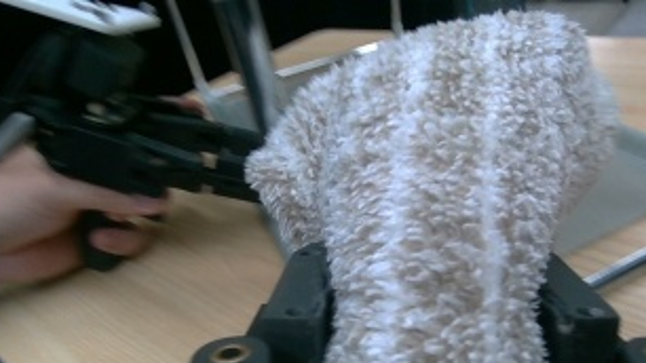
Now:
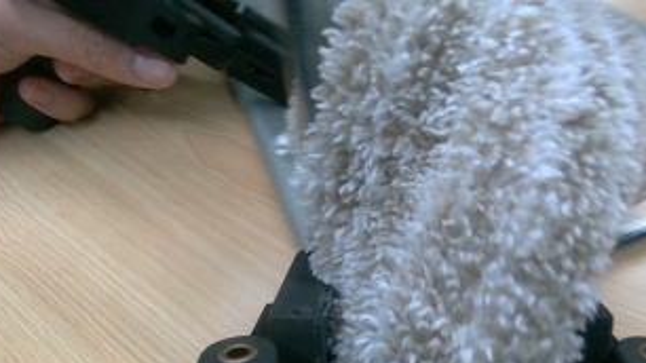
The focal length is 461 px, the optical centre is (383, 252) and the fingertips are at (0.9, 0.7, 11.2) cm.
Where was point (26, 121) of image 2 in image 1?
[97, 262]
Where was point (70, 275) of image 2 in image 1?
out of view
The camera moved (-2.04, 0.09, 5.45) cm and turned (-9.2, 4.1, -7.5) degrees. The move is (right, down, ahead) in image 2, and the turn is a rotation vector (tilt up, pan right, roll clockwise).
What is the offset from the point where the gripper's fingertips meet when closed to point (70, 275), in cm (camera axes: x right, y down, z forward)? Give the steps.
Same point in image 1: out of view, so can't triangulate
Estimated depth ≈ 17.8 cm
Right of the camera = (x - centre x) × depth / focal length = (70 - 383) × 17.8 / 461 = -12.1 cm
Down from the camera = (y - centre y) × depth / focal length = (275 - 252) × 17.8 / 461 = 0.9 cm
From the fingertips = (right, down, depth) - fingertips = (-12.1, 0.9, 17.8) - (0.9, 0.7, 11.2) = (-13.0, 0.2, 6.6) cm
Between the fingers? no
